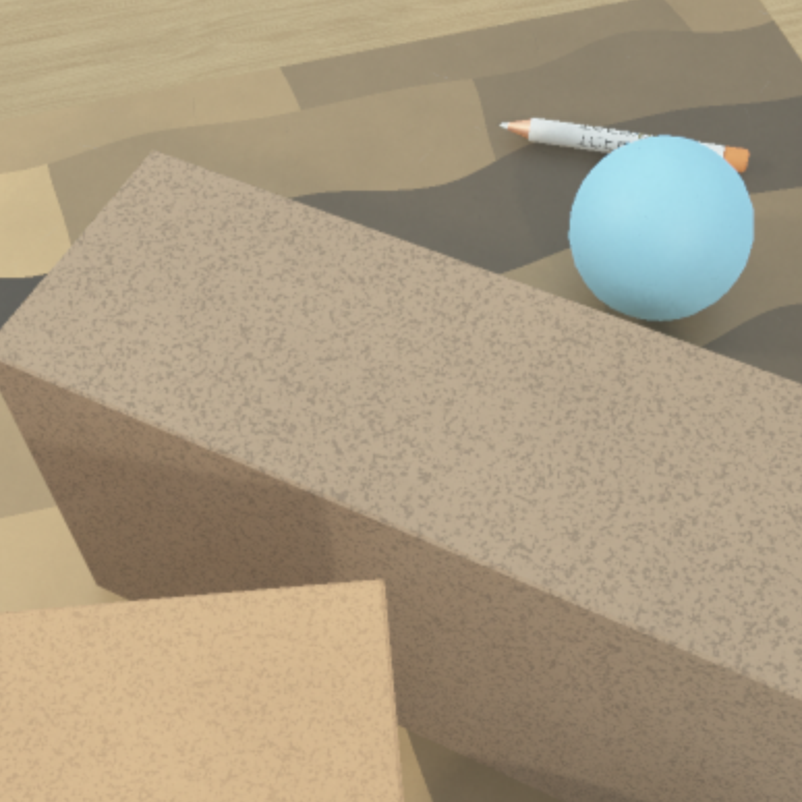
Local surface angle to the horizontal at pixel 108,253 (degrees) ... 0°
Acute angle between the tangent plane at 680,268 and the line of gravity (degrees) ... 23°
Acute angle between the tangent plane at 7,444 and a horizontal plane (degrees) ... 0°
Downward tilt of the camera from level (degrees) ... 55°
